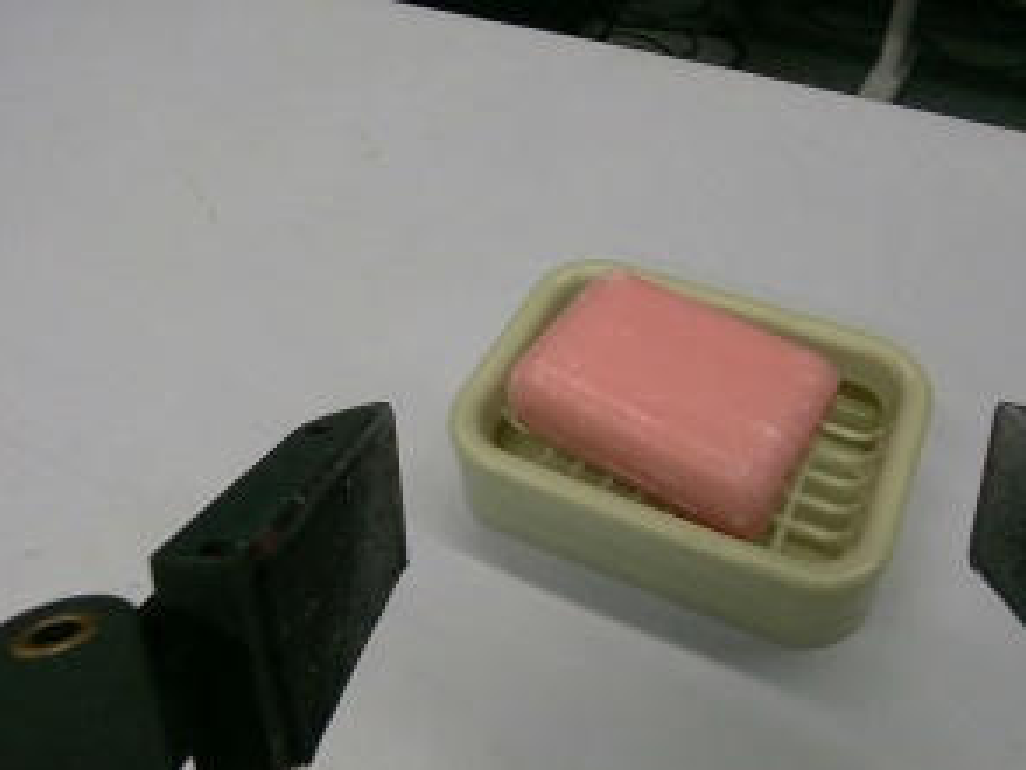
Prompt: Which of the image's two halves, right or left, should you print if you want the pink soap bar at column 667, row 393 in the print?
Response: right

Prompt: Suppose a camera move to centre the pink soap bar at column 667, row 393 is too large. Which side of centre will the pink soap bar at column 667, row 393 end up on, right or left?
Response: left

